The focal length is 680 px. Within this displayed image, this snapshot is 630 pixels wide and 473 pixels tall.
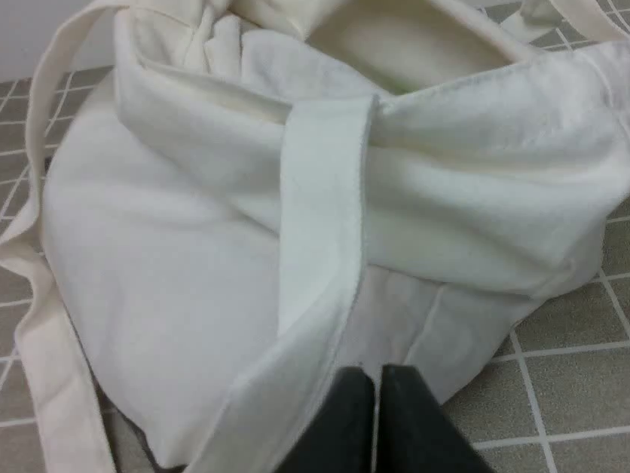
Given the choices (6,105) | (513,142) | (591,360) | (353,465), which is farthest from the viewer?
(6,105)

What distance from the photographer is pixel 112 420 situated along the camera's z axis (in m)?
0.302

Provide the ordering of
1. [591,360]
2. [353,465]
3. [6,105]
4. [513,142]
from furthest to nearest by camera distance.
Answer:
[6,105] → [591,360] → [513,142] → [353,465]

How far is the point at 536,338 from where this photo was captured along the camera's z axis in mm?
297

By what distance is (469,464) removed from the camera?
0.082 m

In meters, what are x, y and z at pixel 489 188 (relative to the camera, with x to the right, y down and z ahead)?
(0.053, -0.014, 0.203)

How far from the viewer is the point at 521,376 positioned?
28.2cm

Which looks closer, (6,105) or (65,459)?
(65,459)

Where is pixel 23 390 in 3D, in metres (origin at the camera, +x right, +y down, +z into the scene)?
(-0.135, 0.072, 0.327)

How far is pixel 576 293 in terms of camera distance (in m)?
0.312

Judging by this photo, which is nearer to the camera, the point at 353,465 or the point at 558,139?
the point at 353,465

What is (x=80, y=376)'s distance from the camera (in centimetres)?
31.7

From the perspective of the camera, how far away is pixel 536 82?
20.2 centimetres

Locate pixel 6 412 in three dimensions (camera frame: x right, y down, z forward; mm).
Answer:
(-139, 80, 318)

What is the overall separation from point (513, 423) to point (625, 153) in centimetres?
11.9

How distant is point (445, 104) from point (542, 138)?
34 millimetres

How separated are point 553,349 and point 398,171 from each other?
140 millimetres

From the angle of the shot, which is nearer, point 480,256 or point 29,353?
point 480,256

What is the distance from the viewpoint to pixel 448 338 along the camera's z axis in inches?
9.81

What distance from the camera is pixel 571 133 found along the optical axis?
7.94 inches

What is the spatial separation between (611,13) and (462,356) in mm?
379

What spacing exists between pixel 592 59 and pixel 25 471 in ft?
0.887

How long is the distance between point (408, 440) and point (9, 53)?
595 mm
